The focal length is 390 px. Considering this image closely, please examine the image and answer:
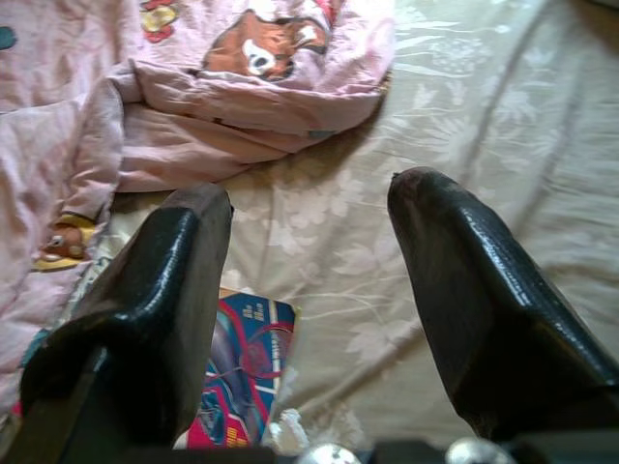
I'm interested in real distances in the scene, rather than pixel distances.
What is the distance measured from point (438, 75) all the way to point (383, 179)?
19.8cm

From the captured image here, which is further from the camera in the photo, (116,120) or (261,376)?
(116,120)

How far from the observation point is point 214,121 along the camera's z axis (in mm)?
445

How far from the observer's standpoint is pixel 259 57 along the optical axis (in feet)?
1.811

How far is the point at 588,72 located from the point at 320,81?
1.198ft

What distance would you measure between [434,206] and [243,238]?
1.154ft

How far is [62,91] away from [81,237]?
10.18 inches

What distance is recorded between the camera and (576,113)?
48.4 cm

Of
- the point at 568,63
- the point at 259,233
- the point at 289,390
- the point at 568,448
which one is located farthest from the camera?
the point at 568,63

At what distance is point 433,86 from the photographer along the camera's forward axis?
20.49 inches

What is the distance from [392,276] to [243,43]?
0.407 m

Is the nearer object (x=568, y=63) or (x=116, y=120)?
(x=116, y=120)

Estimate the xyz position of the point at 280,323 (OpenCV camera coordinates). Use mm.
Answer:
(-24, 87, 351)

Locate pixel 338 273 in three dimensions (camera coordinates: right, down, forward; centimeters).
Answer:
(3.1, 4.6, 38.8)

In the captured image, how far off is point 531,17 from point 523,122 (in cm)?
22.6

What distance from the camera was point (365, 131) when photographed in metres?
0.483

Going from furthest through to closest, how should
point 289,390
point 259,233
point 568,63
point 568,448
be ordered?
1. point 568,63
2. point 259,233
3. point 289,390
4. point 568,448

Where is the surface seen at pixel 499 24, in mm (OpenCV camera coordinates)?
(290, -303, 583)

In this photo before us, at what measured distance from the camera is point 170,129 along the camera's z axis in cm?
44.5

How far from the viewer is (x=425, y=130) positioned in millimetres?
480

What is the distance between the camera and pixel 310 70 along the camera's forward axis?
0.504 meters

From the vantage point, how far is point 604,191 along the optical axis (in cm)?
42.2

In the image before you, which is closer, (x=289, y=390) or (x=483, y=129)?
(x=289, y=390)
